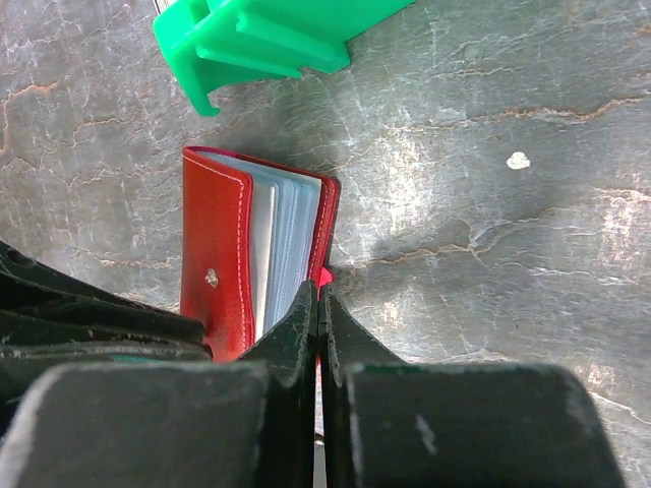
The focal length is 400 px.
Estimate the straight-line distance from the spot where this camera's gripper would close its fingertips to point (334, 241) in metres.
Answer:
0.041

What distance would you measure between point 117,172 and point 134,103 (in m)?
0.047

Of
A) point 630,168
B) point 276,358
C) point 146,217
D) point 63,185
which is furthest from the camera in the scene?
point 63,185

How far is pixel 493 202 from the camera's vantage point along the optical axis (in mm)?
147

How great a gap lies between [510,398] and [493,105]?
132 millimetres

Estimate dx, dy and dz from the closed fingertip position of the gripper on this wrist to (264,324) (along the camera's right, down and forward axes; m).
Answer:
(-0.024, 0.018, 0.029)

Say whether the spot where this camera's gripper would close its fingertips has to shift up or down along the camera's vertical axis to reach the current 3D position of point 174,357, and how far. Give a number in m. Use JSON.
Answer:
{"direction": "down", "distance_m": 0.028}

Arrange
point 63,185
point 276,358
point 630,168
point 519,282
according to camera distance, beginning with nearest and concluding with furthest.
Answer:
point 276,358 < point 630,168 < point 519,282 < point 63,185

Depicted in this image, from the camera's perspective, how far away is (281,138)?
0.612 feet

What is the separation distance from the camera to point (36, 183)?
0.999 feet

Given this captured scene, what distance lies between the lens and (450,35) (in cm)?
14.2

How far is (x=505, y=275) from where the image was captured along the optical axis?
0.494 ft

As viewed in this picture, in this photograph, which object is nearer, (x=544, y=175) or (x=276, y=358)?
(x=276, y=358)

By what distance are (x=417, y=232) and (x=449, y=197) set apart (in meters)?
0.019

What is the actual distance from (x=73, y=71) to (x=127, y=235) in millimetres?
110

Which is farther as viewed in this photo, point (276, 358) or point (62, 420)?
point (276, 358)

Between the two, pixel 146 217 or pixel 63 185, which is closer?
pixel 146 217

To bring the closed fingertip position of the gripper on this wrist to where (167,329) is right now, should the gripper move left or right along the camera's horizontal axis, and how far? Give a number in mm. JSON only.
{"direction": "left", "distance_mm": 68}

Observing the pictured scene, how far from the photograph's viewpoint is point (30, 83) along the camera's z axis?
280 millimetres

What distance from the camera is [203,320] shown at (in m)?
0.195

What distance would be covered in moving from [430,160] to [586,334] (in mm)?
85

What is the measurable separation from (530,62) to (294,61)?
0.079 meters

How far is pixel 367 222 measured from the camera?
0.174m

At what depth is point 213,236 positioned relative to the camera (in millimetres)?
173

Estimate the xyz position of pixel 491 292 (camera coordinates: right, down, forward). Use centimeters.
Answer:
(6.5, 1.8, 15.4)

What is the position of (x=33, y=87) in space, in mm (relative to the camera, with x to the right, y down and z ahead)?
(-206, -112, 279)

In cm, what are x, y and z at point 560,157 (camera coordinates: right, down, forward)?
(8.0, -3.0, 13.4)
